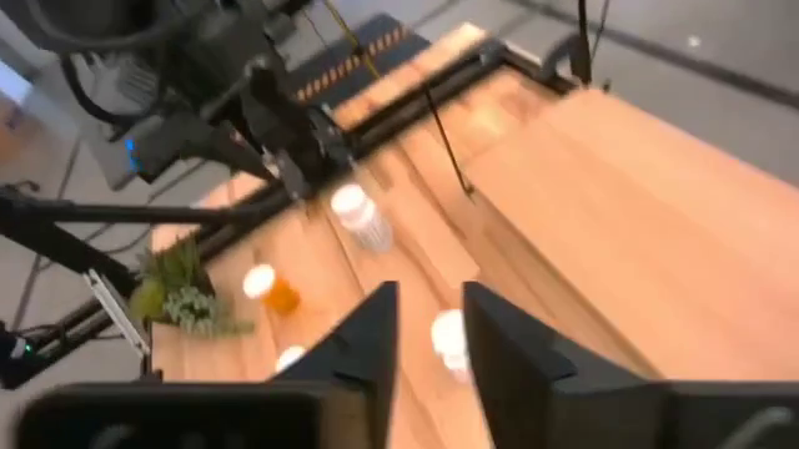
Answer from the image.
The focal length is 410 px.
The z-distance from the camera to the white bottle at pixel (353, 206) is 491 millimetres.
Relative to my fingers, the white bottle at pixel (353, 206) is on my left.
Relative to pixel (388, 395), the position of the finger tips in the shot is higher.
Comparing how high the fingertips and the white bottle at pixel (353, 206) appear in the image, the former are lower.
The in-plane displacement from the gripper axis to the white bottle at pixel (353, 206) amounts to 62 millimetres to the left and 94 millimetres down.
